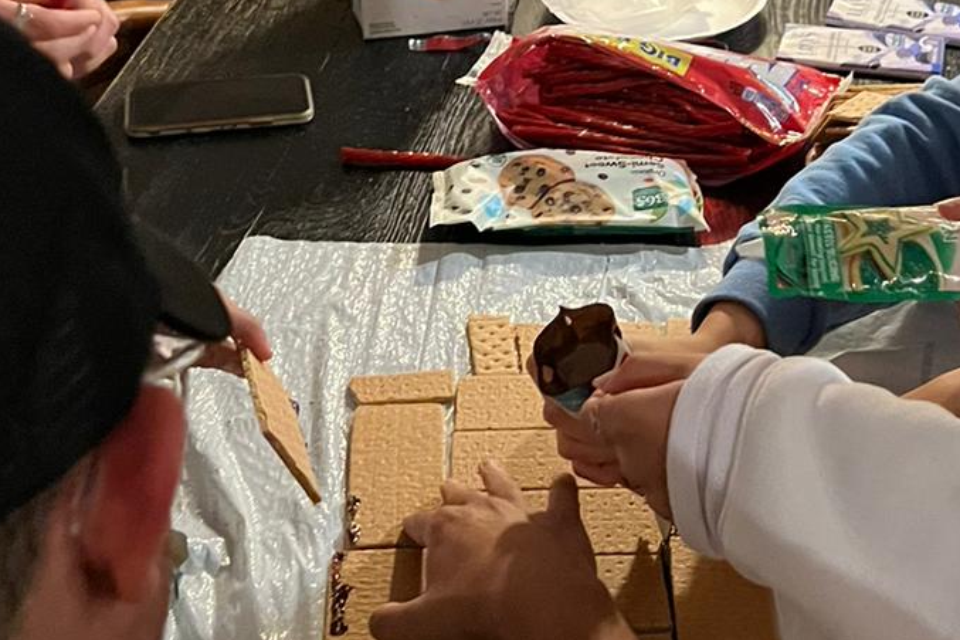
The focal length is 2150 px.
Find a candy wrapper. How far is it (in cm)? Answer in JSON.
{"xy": [655, 101], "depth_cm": 156.6}
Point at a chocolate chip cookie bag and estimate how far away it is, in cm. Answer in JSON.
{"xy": [569, 196], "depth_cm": 149.1}
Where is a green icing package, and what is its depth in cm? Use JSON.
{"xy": [918, 256], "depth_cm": 130.3}
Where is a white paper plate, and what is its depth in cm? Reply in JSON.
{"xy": [705, 21], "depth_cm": 172.9}
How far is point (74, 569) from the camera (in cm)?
83.2
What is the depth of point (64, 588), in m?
0.83
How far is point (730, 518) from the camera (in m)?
1.07
